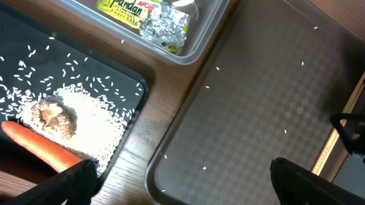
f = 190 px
Please estimate how far the packet @ (128, 8) lies ahead of the gripper tips along its pointing axis. I need it in centimeters. 22.5 centimetres
For the rice @ (97, 116), what's the left/right correction for the gripper in centimeters? left by 12.9 centimetres
Do you know how far the fingertips are from the carrot @ (39, 147) in centimeters? 25.2 centimetres
